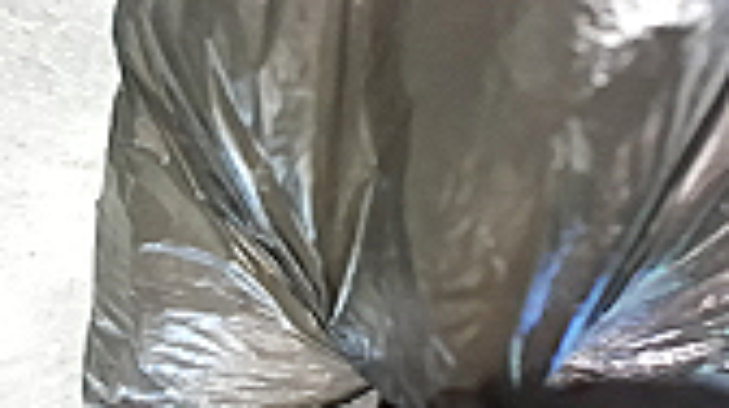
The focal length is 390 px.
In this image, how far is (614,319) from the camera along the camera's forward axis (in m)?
0.122

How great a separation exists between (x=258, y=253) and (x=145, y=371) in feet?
0.224

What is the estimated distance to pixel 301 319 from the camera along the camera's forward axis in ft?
0.453

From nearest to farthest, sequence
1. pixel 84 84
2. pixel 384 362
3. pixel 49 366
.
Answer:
pixel 384 362
pixel 84 84
pixel 49 366

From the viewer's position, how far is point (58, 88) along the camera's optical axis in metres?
0.385

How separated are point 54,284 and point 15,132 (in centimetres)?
16.1

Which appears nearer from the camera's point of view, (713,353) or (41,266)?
(713,353)

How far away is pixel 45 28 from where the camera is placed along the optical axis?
0.373m

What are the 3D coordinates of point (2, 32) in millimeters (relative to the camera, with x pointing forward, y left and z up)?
(362, 334, 159)

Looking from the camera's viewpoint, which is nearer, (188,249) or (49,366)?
(188,249)

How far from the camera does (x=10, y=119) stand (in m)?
0.376

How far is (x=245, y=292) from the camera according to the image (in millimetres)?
141

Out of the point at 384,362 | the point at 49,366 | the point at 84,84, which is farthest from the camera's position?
the point at 49,366

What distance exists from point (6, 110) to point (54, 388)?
0.302 m

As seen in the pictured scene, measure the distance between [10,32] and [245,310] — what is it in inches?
16.24

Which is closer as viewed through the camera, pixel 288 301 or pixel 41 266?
pixel 288 301

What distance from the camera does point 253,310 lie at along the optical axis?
141mm

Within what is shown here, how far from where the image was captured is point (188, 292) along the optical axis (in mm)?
144

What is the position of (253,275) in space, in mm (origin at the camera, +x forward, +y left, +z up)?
(140, 39, -25)

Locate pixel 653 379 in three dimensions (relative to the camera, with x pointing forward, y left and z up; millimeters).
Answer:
(130, -96, -58)

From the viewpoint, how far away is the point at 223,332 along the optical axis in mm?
144

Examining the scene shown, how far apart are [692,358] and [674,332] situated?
0.050 feet

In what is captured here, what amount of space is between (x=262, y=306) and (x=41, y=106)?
392mm
